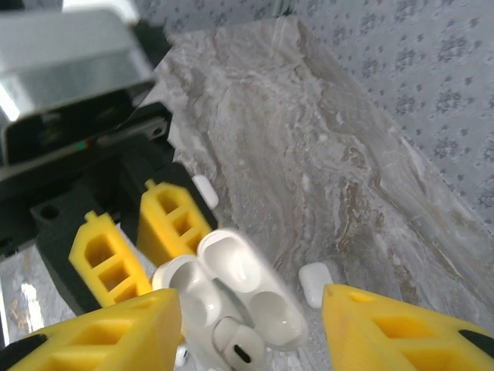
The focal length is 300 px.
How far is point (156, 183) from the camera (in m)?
0.140
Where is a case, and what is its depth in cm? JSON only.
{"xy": [255, 294], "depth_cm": 12.0}
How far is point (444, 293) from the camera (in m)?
0.454
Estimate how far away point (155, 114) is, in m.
0.157
